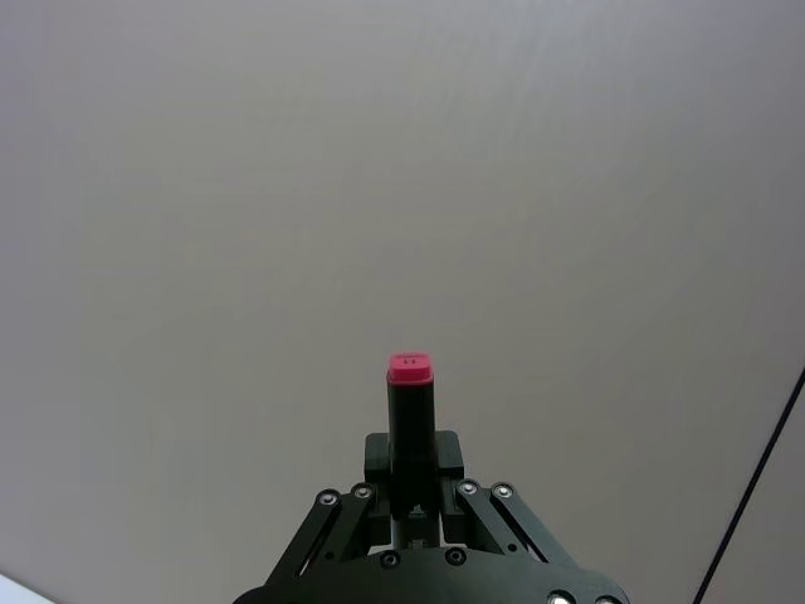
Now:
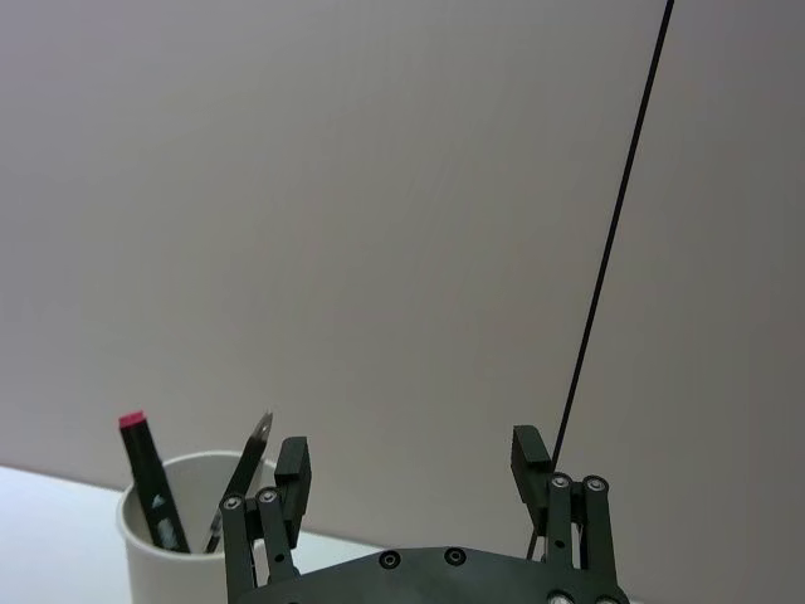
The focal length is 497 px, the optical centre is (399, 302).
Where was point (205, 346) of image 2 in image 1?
[275, 483]
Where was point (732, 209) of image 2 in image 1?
out of view
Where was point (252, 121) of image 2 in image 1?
[408, 268]
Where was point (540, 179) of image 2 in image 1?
[692, 409]
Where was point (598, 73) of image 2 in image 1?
[774, 323]
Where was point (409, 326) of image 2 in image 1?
hidden
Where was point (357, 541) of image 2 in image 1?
out of view
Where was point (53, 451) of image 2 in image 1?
[48, 554]
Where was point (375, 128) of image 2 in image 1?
[534, 312]
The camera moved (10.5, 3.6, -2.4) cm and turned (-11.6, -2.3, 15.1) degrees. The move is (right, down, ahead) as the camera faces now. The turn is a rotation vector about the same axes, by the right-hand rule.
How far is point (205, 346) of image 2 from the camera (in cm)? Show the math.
In image 1: (275, 483)
Lens distortion: small
With the camera's turn undone = (275, 483) rotated by (11.6, 2.3, -15.1) degrees = (337, 397)
Parallax in x = 337 - 205 = 132 px
Pixels from centre = 337 - 399 = -62 px
Depth = (focal length * move right - pixels from centre * move ahead) / parallax = (497 * 10.5 - (-62) * (-2.4)) / 132 = (5218.5 - 148.8) / 132 = 5069.7 / 132 = 38.4 cm
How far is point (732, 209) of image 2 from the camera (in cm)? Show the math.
In image 1: out of view, so can't triangulate
Depth ~ 31.2 cm
